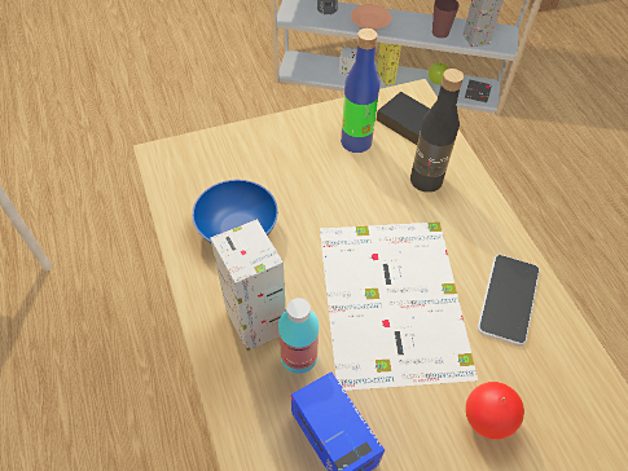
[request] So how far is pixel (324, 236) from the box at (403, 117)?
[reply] 30.5 centimetres.
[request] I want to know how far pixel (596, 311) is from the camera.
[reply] 177.1 centimetres.
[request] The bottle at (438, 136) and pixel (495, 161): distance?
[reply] 123.2 centimetres.
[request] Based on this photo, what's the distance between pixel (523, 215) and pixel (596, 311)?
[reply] 39.2 centimetres.
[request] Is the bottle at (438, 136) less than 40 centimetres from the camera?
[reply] No.
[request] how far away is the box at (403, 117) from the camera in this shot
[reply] 116.3 centimetres.
